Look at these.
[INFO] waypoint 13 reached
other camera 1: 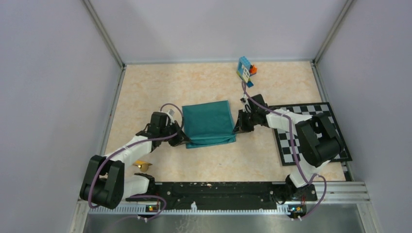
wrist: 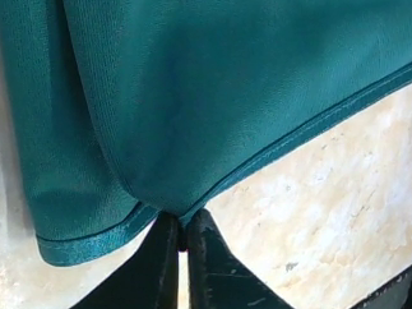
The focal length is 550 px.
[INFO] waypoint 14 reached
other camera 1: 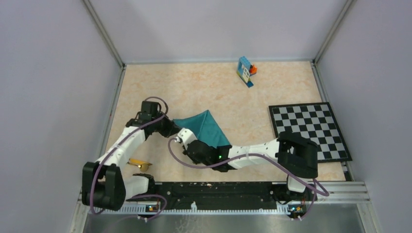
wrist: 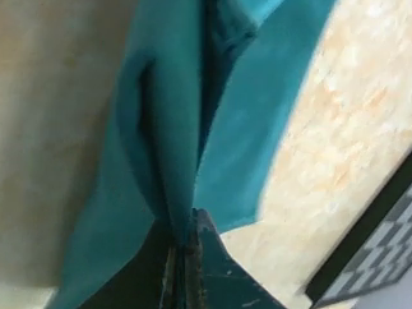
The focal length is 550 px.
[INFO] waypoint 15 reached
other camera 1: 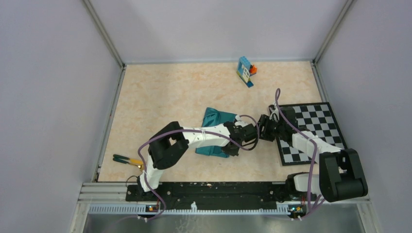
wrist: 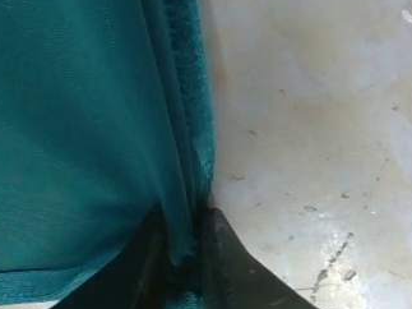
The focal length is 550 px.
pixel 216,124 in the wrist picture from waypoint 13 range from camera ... 6 in
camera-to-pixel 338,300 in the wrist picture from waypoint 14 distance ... 25 in
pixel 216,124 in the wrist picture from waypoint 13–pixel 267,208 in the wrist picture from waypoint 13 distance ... 4 in
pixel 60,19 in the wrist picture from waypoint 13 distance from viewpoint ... 5 in
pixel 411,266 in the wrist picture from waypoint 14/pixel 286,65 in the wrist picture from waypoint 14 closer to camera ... pixel 286,65 in the wrist picture from waypoint 14
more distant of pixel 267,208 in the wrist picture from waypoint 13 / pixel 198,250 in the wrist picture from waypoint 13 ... pixel 267,208 in the wrist picture from waypoint 13
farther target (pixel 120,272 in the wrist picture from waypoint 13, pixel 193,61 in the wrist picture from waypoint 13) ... pixel 193,61 in the wrist picture from waypoint 13
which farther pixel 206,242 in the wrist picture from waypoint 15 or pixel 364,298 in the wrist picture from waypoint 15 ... pixel 364,298 in the wrist picture from waypoint 15
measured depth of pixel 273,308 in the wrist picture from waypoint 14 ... 3 in
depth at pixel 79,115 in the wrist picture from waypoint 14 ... 9 in
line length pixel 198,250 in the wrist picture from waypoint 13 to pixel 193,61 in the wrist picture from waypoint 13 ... 3 in
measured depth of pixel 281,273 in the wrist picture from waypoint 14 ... 21 in
